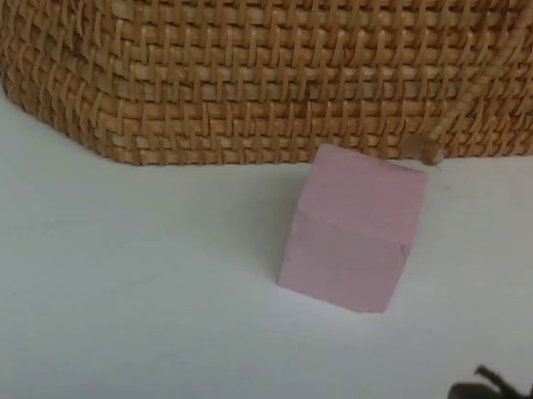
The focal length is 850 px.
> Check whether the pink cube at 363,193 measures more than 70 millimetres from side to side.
No.
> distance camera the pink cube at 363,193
253 millimetres.
